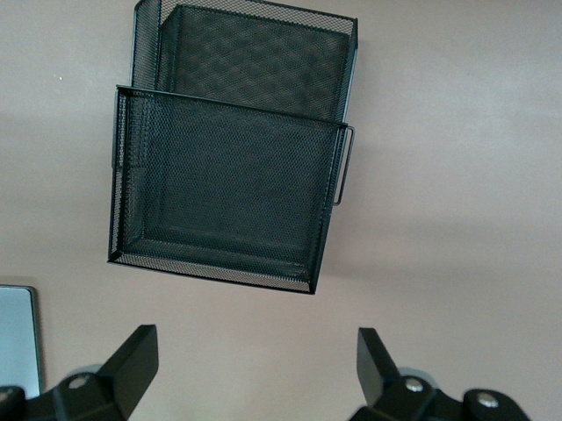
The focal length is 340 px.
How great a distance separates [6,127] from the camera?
1.671 feet

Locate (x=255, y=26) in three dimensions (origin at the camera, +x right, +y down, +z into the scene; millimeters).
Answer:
(-40, -260, 474)

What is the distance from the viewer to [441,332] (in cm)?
57.0

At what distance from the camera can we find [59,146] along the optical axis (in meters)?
0.52

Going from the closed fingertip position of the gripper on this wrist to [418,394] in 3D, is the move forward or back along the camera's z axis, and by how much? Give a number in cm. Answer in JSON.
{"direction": "back", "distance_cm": 6.3}

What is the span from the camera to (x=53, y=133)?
0.51m

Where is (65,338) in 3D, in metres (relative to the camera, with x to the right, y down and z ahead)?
(-0.377, 0.219, 0.582)

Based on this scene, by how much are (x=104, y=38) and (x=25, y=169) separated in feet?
0.78

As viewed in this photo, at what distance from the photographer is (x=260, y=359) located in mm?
585

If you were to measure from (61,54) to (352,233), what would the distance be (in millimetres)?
507

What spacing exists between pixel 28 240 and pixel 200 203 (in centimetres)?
29.7

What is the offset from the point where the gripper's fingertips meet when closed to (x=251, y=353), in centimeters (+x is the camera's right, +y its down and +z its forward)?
(-4.4, 18.5, 41.9)

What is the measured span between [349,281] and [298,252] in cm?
11.2

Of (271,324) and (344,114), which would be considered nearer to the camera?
(344,114)

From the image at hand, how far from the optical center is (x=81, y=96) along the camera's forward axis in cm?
49.9

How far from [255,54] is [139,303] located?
0.43 m

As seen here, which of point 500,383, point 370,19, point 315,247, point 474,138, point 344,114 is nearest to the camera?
point 344,114

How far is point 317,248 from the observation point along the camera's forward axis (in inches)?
16.20

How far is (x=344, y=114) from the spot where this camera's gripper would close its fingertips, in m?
0.29

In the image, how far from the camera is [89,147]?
0.51m

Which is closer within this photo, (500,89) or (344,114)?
(344,114)

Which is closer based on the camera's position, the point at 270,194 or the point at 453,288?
the point at 270,194

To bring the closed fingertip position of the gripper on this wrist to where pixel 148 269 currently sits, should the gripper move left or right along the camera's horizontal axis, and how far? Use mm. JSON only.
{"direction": "left", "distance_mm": 145}

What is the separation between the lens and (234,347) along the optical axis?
1.905ft

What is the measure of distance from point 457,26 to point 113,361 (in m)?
0.56

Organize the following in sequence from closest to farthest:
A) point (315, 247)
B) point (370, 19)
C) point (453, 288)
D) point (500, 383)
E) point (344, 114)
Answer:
1. point (344, 114)
2. point (315, 247)
3. point (370, 19)
4. point (453, 288)
5. point (500, 383)

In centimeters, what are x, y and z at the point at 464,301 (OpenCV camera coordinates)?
(30.0, 14.8, 55.8)
